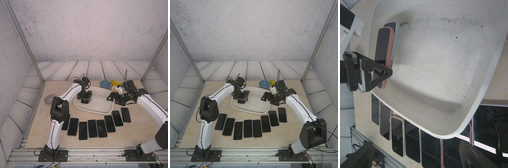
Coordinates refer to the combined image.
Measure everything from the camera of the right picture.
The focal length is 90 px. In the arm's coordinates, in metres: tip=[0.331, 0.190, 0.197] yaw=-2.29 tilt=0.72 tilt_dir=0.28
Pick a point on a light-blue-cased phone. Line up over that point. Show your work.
Light-blue-cased phone: at (394, 43)
Where the gripper would land: (459, 103)
Error right in the image ~ -0.147 m
Error up in the image ~ 0.142 m
Image right, in the arm's axes = (cos(yaw), sin(yaw)) = (cos(-2.29), sin(-2.29)) = (-0.659, -0.752)
Image up, in the arm's axes = (-sin(yaw), cos(yaw)) = (0.752, -0.659)
Move = error right * image right + error up * image up = -0.147 * (-0.659, -0.752) + 0.142 * (0.752, -0.659) = (0.204, 0.017) m
Target = tip + move = (0.331, 0.190) + (0.204, 0.017) = (0.535, 0.207) m
Length of the move = sqrt(0.204**2 + 0.017**2) = 0.205 m
Lined up to begin with (within 0.02 m)? 0.205 >= 0.02, so no
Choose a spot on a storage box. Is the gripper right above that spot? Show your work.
Storage box: at (495, 60)
Where the gripper would land: (459, 103)
Error right in the image ~ 0.061 m
Error up in the image ~ 0.084 m
Image right, in the arm's axes = (cos(yaw), sin(yaw)) = (cos(-2.29), sin(-2.29)) = (-0.659, -0.752)
Image up, in the arm's axes = (-sin(yaw), cos(yaw)) = (0.752, -0.659)
Move = error right * image right + error up * image up = 0.061 * (-0.659, -0.752) + 0.084 * (0.752, -0.659) = (0.023, -0.101) m
Target = tip + move = (0.331, 0.190) + (0.023, -0.101) = (0.354, 0.089) m
Length of the move = sqrt(0.023**2 + (-0.101)**2) = 0.104 m
Lined up (within 0.02 m)? 0.104 >= 0.02, so no
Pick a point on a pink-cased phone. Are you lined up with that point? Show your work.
Pink-cased phone: at (383, 46)
Where the gripper would land: (459, 103)
Error right in the image ~ -0.172 m
Error up in the image ~ 0.135 m
Image right, in the arm's axes = (cos(yaw), sin(yaw)) = (cos(-2.29), sin(-2.29)) = (-0.659, -0.752)
Image up, in the arm's axes = (-sin(yaw), cos(yaw)) = (0.752, -0.659)
Move = error right * image right + error up * image up = -0.172 * (-0.659, -0.752) + 0.135 * (0.752, -0.659) = (0.215, 0.040) m
Target = tip + move = (0.331, 0.190) + (0.215, 0.040) = (0.546, 0.230) m
Length of the move = sqrt(0.215**2 + 0.040**2) = 0.219 m
Lined up (within 0.02 m)? 0.219 >= 0.02, so no
